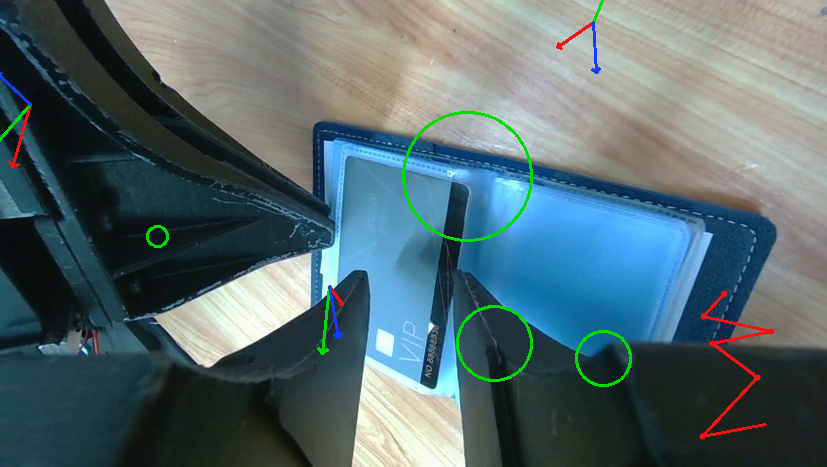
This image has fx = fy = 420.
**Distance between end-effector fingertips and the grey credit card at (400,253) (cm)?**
1.6cm

